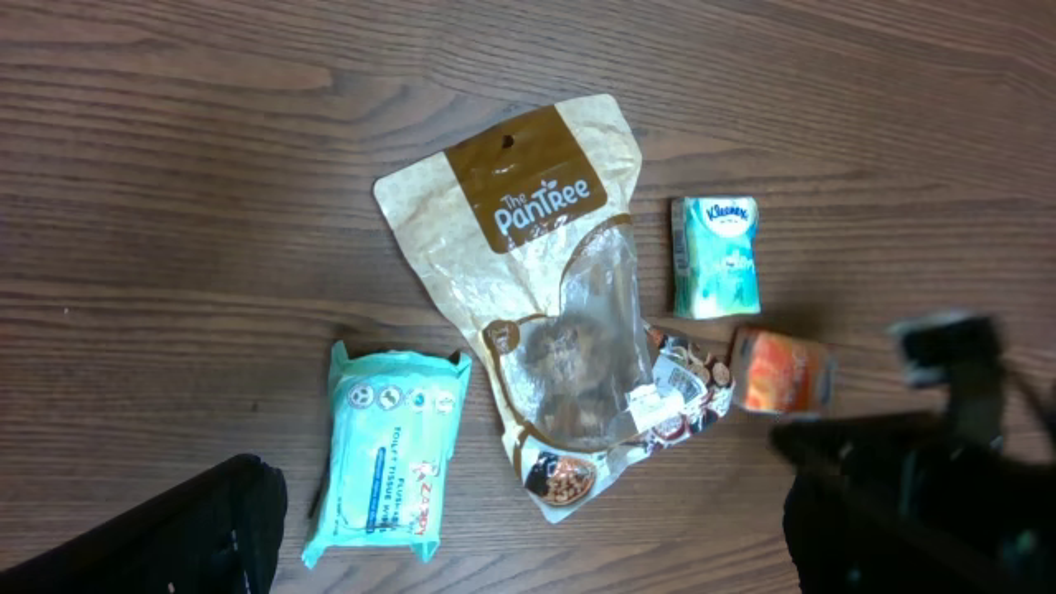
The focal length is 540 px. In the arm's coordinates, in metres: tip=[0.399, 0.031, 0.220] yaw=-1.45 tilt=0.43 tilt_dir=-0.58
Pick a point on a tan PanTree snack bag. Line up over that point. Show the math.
Tan PanTree snack bag: pixel (504, 208)
Where the gripper would land: (417, 305)
Offset right in the image ≈ 0.043 m
Offset up in the image ≈ 0.056 m
Image right, in the arm's axes = (cos(yaw), sin(yaw)) = (cos(-1.45), sin(-1.45)) = (0.121, -0.993)
Image up, in the arm's axes = (-sin(yaw), cos(yaw)) = (0.993, 0.121)
Move = offset right * image right + offset up * image up = 0.043 * (0.121, -0.993) + 0.056 * (0.993, 0.121) = (0.061, -0.036) m
New position = tip + move = (0.399, 0.031) + (0.061, -0.036) = (0.460, -0.005) m
Length of the move = sqrt(0.061^2 + (-0.036)^2) = 0.071 m
Lined up already (within 0.02 m)? 0.071 >= 0.02, so no
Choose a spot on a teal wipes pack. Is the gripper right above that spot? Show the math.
Teal wipes pack: pixel (398, 390)
Where the gripper would land: (417, 305)
Offset right in the image ≈ -0.013 m
Offset up in the image ≈ -0.043 m
Image right, in the arm's axes = (cos(yaw), sin(yaw)) = (cos(-1.45), sin(-1.45)) = (0.121, -0.993)
Image up, in the arm's axes = (-sin(yaw), cos(yaw)) = (0.993, 0.121)
Move = offset right * image right + offset up * image up = -0.013 * (0.121, -0.993) + (-0.043) * (0.993, 0.121) = (-0.044, 0.008) m
New position = tip + move = (0.399, 0.031) + (-0.044, 0.008) = (0.355, 0.039) m
Length of the move = sqrt((-0.044)^2 + 0.008^2) = 0.045 m
Lined up (within 0.02 m)? 0.045 >= 0.02, so no
